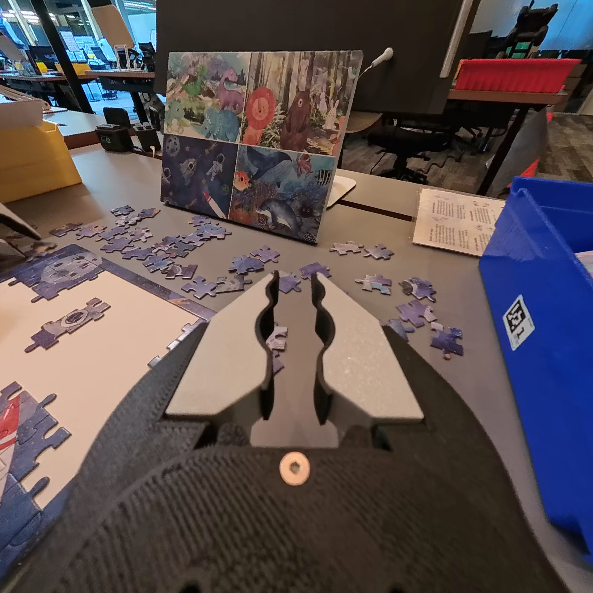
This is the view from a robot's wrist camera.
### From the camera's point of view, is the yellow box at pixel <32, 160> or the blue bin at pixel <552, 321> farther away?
yellow box

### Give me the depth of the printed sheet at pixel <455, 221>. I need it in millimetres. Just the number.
400

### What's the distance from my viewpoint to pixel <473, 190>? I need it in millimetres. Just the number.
2287

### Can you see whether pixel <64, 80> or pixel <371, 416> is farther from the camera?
pixel <64, 80>

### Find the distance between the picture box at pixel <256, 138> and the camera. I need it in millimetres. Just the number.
354

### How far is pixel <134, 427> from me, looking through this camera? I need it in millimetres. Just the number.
60

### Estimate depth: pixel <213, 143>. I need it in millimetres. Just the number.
382

